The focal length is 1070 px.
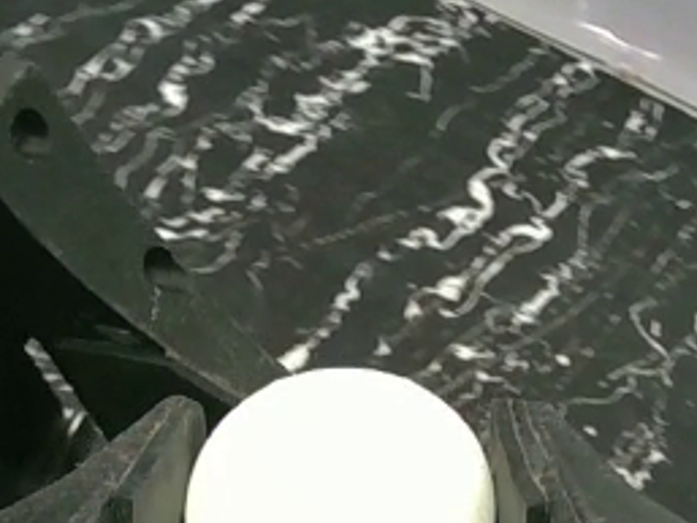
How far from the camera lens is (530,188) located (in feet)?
2.283

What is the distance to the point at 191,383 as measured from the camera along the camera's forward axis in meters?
0.181

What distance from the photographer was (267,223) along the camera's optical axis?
66.1cm

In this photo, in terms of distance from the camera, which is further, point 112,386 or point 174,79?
point 174,79

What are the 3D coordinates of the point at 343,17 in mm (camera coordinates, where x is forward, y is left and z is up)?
(810, 3, 183)

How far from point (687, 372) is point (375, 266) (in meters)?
0.192

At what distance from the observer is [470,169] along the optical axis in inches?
27.74

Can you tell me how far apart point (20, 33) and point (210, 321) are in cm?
64.5

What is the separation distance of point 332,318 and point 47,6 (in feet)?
1.157

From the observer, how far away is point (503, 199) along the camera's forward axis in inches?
27.10

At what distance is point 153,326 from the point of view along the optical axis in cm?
18.0

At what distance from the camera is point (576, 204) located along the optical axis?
0.689 meters

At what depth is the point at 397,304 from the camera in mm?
623

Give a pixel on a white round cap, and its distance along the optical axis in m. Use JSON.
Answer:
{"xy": [340, 502], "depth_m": 0.130}

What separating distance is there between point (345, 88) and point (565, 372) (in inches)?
10.71

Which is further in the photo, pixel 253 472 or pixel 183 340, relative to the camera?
pixel 183 340

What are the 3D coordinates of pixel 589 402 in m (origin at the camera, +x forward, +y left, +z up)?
(0.583, -0.134, -0.078)

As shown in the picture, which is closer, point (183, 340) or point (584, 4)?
point (183, 340)
